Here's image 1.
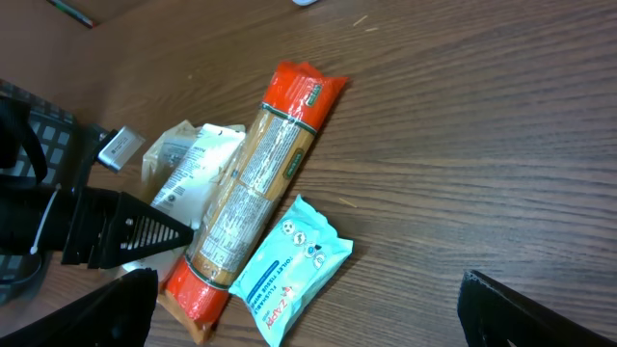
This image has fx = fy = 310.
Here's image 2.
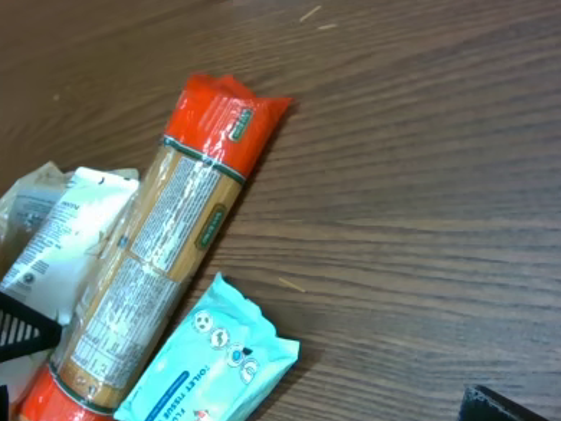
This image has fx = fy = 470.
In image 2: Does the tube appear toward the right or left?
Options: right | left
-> left
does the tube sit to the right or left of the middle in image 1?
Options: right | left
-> left
